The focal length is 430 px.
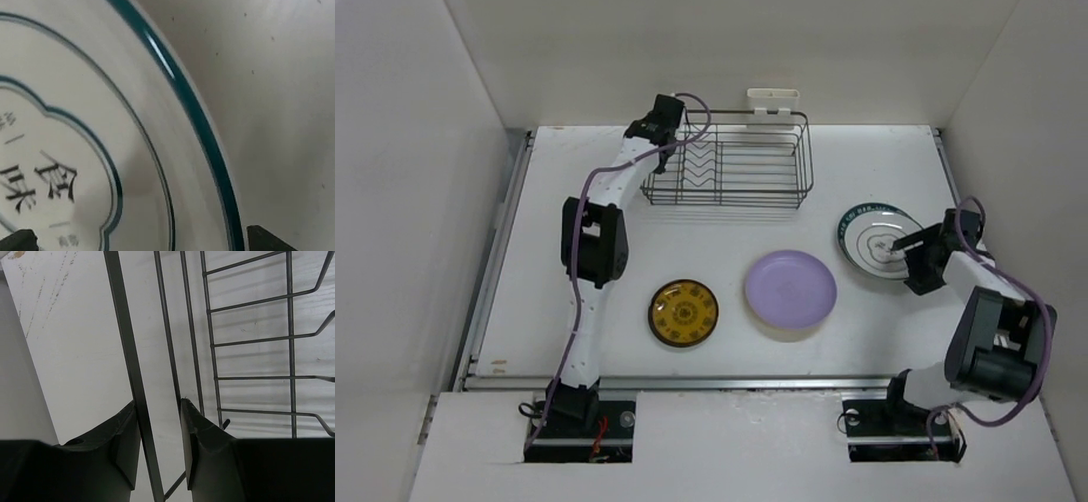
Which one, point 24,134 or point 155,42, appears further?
point 24,134

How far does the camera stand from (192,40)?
145 mm

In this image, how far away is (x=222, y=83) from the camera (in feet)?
0.477

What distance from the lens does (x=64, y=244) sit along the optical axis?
180mm

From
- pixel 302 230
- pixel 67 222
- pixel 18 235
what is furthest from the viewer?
pixel 67 222

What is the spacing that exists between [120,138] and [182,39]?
0.129 feet

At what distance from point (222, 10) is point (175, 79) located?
0.026 m

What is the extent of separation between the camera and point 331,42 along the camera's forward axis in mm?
127

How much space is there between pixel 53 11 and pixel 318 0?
0.081 metres

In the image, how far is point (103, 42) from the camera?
0.460ft

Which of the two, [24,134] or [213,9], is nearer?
[213,9]

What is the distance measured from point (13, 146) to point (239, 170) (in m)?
0.091

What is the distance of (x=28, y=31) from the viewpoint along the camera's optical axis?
15.1 centimetres

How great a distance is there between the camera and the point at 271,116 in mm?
142

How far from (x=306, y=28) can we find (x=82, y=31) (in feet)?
0.226

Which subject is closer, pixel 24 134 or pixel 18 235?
pixel 18 235

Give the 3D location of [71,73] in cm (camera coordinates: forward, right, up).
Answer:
(15.0, -3.3, 1.8)

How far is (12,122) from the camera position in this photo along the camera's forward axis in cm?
16.9

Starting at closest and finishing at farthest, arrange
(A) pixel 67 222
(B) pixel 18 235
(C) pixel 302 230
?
(B) pixel 18 235, (C) pixel 302 230, (A) pixel 67 222

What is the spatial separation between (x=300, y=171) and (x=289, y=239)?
0.096 feet

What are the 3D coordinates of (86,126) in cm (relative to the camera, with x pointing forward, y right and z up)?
(15.5, -2.9, -0.1)

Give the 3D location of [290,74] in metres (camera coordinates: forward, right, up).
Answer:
(0.136, 0.038, 0.015)

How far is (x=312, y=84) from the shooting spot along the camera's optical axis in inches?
5.26
